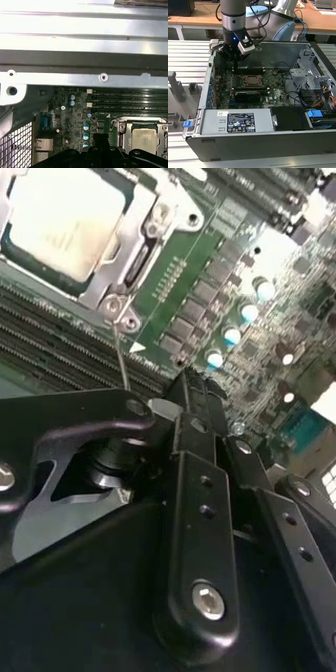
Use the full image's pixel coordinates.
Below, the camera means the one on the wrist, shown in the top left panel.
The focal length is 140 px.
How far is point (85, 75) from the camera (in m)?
0.075
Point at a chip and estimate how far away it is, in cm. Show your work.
Pixel: (144, 138)
Endpoints: (131, 139), (157, 142)
Size in the image = √((157 - 131)² + (142 - 139)²) = 26 px
Physical size ≈ 4.2 cm
Depth = focal length · physical size / size in the image = 140 · 4.2 / 26 = 22.6 cm
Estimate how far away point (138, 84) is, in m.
0.075
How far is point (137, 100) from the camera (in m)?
0.223
